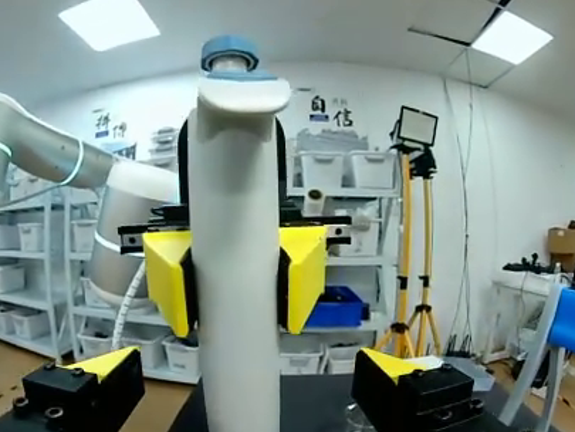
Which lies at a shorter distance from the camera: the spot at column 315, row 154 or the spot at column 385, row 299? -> spot at column 315, row 154
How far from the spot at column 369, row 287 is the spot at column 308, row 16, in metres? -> 2.12
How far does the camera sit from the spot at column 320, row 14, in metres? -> 1.82
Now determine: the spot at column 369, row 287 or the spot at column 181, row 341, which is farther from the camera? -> spot at column 369, row 287
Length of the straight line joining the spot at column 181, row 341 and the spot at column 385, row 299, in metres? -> 1.55
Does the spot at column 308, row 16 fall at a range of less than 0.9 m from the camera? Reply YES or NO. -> NO.
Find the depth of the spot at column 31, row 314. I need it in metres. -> 1.89
